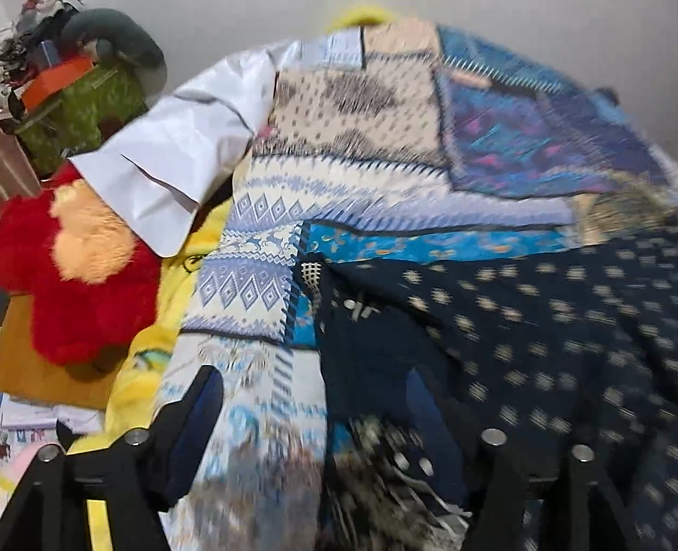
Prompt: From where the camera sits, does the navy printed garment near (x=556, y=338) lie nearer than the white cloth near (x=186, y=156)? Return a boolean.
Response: True

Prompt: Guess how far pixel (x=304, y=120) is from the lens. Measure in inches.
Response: 15.5in, roughly.

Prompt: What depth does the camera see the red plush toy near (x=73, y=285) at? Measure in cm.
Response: Around 25.8cm.

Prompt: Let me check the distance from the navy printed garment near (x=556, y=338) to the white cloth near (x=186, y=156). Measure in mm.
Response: About 447mm.

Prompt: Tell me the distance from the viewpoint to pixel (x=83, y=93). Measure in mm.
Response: Estimated at 780mm.

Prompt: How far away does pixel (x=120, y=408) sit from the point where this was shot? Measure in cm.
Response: Its depth is about 20.2cm.

